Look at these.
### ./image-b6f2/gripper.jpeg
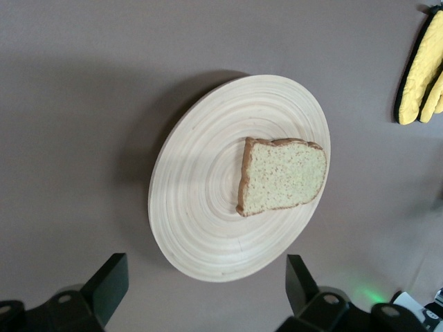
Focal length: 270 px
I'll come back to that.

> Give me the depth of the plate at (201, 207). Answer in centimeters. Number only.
36.6
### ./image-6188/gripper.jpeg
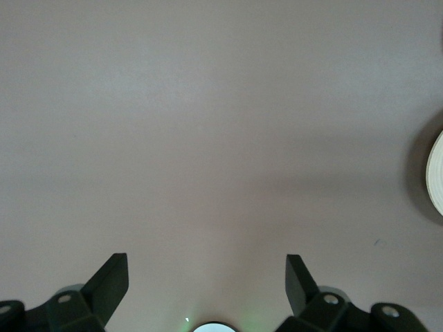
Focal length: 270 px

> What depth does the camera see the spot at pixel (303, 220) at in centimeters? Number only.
63.1
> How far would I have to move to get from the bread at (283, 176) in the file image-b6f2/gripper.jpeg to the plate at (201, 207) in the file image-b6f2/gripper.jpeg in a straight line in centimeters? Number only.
13.3
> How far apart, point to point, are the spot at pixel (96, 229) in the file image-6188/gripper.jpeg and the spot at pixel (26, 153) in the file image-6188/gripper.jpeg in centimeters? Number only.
24.4
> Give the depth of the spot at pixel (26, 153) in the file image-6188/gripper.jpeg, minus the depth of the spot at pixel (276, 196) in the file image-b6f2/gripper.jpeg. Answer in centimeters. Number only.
21.9
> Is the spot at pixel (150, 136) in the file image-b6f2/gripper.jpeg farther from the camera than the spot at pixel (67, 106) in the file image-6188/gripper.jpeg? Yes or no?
no
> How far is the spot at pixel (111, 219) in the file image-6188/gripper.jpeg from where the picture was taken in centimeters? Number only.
65.7
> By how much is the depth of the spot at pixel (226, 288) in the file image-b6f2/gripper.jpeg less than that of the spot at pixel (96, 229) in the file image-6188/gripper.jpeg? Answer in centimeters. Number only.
18.2
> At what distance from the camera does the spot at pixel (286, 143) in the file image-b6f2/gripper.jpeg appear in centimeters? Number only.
38.3
